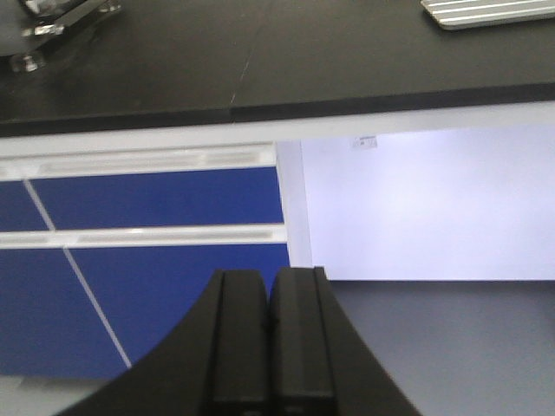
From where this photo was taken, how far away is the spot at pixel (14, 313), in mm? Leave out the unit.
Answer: 905
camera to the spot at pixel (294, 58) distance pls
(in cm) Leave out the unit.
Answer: 63.4
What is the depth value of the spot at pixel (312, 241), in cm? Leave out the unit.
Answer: 115.1
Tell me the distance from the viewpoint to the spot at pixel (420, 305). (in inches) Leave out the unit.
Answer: 44.8
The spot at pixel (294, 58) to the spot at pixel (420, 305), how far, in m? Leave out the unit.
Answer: 0.796
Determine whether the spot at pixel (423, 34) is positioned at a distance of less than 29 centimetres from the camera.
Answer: No.
